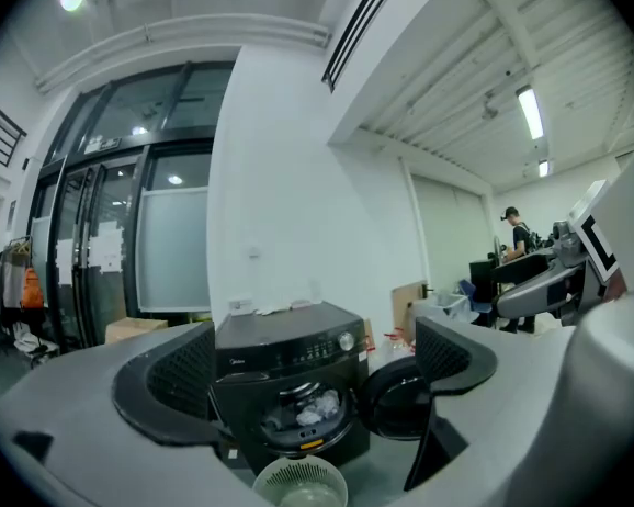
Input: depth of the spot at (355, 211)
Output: 1.66 meters
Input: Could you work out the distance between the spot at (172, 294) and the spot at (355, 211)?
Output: 2.03 meters
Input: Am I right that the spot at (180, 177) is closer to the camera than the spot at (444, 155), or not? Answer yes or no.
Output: Yes
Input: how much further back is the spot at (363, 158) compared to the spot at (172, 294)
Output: 0.49 meters
